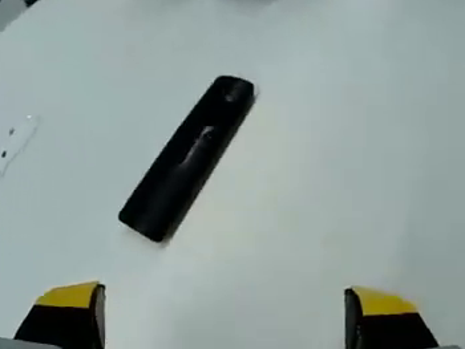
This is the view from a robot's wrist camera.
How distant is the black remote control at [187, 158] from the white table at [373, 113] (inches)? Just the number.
6.3
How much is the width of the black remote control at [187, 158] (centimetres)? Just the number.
4.2
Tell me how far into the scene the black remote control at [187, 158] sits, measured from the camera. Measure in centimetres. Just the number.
20.4
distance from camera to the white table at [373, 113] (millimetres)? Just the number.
217
